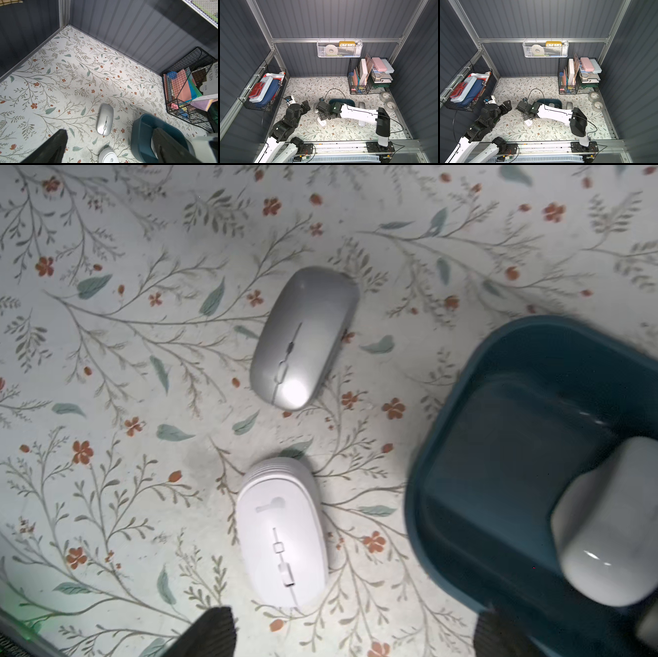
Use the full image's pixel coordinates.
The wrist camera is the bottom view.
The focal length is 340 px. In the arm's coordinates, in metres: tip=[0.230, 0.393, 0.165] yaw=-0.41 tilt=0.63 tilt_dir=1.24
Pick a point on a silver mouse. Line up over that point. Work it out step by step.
Silver mouse: at (304, 337)
Spot straight below the gripper: (373, 546)
Offset right in the image ~ -0.048 m
Offset up in the image ~ 0.141 m
Image right, in the arm's axes = (cos(yaw), sin(yaw)) = (cos(-0.41), sin(-0.41)) = (0.917, -0.399)
Image up, in the arm's axes = (-sin(yaw), cos(yaw)) = (0.399, 0.917)
Move = offset right * image right + offset up * image up = -0.048 * (0.917, -0.399) + 0.141 * (0.399, 0.917) = (0.012, 0.148) m
Goal = tip + move = (0.230, 0.393) + (0.012, 0.148) = (0.242, 0.541) m
Distance to move = sqrt(0.012**2 + 0.148**2) = 0.148 m
Lined up to begin with (within 0.02 m)? 0.148 >= 0.02, so no
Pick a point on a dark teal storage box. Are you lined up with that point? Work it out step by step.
Dark teal storage box: at (510, 387)
Spot straight below the gripper: (373, 546)
Offset right in the image ~ 0.105 m
Offset up in the image ~ 0.111 m
Image right, in the arm's axes = (cos(yaw), sin(yaw)) = (cos(-0.41), sin(-0.41)) = (0.917, -0.399)
Image up, in the arm's axes = (-sin(yaw), cos(yaw)) = (0.399, 0.917)
Move = offset right * image right + offset up * image up = 0.105 * (0.917, -0.399) + 0.111 * (0.399, 0.917) = (0.141, 0.060) m
Goal = tip + move = (0.230, 0.393) + (0.141, 0.060) = (0.371, 0.453) m
Distance to move = sqrt(0.141**2 + 0.060**2) = 0.153 m
Lined up (within 0.02 m)? 0.153 >= 0.02, so no
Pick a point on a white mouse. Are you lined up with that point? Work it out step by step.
White mouse: at (283, 530)
Spot straight below the gripper: (373, 546)
Offset right in the image ~ -0.059 m
Offset up in the image ~ 0.013 m
Image right, in the arm's axes = (cos(yaw), sin(yaw)) = (cos(-0.41), sin(-0.41)) = (0.917, -0.399)
Image up, in the arm's axes = (-sin(yaw), cos(yaw)) = (0.399, 0.917)
Move = offset right * image right + offset up * image up = -0.059 * (0.917, -0.399) + 0.013 * (0.399, 0.917) = (-0.049, 0.035) m
Goal = tip + move = (0.230, 0.393) + (-0.049, 0.035) = (0.181, 0.428) m
Distance to move = sqrt((-0.049)**2 + 0.035**2) = 0.060 m
Lined up (within 0.02 m)? 0.060 >= 0.02, so no
